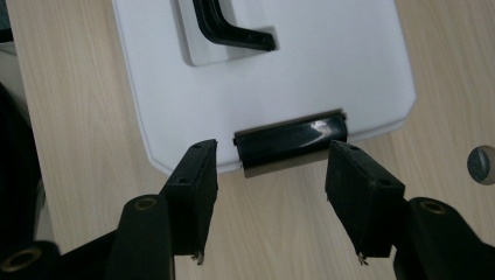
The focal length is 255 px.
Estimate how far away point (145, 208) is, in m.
0.07
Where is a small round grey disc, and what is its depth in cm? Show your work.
Pixel: (481, 165)
Endpoints: (481, 146), (481, 183)
Span in the image = 183 - 146 = 37 px
Actual span ~ 4.7 cm
Depth = focal length * actual span / span in the image = 255 * 4.7 / 37 = 32.4 cm
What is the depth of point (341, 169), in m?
0.09
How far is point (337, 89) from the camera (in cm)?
15.9
